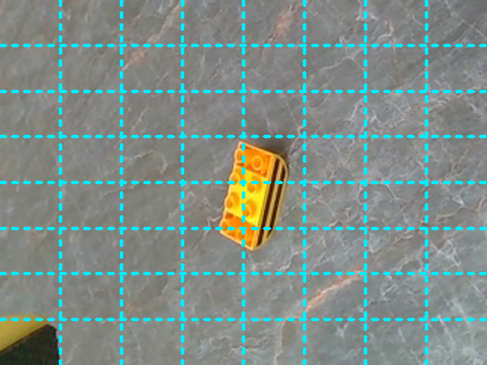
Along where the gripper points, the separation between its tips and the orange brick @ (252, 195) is 0.249 m.
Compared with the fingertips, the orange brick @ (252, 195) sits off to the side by 0.046 m to the left.
